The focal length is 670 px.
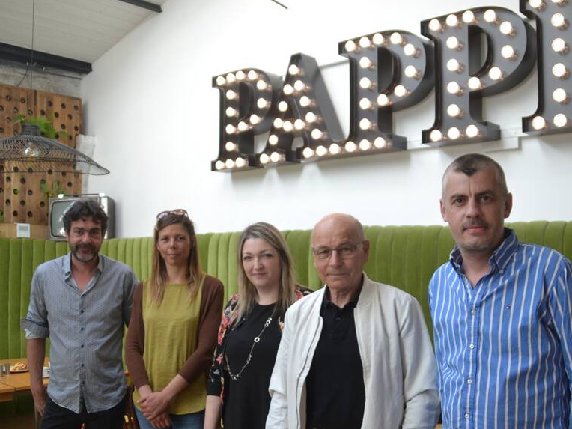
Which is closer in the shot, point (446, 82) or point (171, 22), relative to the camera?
point (446, 82)

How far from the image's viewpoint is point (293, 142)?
20.1 feet

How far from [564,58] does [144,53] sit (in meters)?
5.24

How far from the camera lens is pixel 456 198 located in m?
1.92

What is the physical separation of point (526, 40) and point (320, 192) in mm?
2185

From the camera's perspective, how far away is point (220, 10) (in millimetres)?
7100

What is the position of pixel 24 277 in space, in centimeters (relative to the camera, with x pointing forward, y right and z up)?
(749, -289, -69)

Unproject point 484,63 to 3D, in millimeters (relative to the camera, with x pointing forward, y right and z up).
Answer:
(4679, 1397, 1063)

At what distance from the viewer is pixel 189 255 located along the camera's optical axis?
132 inches

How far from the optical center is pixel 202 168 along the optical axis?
23.4ft

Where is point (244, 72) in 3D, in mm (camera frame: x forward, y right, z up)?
(6420, -395, 1357)

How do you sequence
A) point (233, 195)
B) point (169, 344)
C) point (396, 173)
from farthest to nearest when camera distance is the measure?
point (233, 195)
point (396, 173)
point (169, 344)

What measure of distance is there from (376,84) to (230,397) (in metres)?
3.25

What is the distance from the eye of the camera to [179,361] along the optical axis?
318 centimetres

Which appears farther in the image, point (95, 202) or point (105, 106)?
point (105, 106)

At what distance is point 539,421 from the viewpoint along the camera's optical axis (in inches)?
68.6

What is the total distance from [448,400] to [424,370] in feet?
1.09

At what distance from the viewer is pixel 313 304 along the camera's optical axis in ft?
8.07

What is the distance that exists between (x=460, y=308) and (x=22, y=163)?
7.00 meters

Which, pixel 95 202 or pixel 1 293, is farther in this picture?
pixel 1 293

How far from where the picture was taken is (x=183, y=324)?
3.18 meters

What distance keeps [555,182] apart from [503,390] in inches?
119

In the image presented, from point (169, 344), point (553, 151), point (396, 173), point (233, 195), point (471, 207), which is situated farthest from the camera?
point (233, 195)
